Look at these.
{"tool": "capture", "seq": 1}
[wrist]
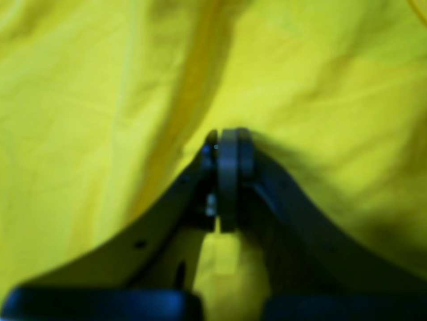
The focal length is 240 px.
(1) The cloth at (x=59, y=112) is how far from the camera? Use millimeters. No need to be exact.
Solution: 162
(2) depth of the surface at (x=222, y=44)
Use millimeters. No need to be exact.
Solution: 136
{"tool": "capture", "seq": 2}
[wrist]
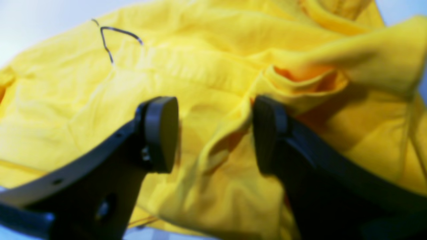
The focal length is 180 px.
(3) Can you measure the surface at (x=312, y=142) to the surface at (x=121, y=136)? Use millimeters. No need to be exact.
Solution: 78
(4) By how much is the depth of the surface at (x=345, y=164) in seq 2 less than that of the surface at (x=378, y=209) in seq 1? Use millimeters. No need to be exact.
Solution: 51
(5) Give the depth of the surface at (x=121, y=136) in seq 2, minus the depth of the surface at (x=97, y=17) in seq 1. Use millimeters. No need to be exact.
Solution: -77
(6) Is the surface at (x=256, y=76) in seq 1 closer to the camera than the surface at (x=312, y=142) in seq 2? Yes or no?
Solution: No
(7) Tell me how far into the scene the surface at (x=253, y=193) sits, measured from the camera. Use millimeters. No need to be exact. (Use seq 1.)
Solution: 86
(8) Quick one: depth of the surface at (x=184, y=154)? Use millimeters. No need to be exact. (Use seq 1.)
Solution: 142
